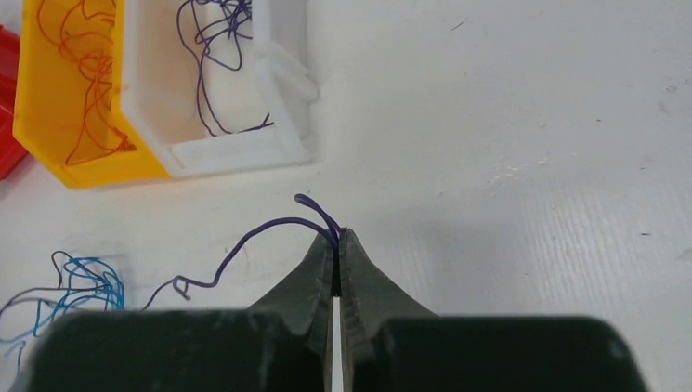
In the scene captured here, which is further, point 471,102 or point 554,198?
point 471,102

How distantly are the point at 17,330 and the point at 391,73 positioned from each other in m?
0.451

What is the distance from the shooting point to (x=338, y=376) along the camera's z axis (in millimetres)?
79

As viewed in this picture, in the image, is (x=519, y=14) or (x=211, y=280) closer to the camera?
(x=519, y=14)

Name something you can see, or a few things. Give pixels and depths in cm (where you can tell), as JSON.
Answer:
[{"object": "knot", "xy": [75, 289], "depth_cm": 38.2}, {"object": "purple cable", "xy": [251, 234]}, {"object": "white bin", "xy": [225, 152], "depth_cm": 29.4}]

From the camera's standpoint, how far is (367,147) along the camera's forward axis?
29.5 centimetres

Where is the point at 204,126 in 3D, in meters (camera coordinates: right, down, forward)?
(-0.125, -0.061, 0.347)

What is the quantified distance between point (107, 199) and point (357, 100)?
264mm

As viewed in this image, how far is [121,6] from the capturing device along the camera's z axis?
28.8 centimetres

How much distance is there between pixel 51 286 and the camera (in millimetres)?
395

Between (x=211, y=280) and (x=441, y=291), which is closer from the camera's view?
(x=441, y=291)

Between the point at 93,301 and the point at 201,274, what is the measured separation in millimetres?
127

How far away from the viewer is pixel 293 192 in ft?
1.024

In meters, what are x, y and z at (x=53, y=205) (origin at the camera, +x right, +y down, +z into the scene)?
(-0.304, 0.010, 0.407)

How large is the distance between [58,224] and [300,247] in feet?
0.906

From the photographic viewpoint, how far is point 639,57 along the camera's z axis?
24.2 centimetres

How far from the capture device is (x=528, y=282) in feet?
0.818

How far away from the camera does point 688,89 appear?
0.232 meters
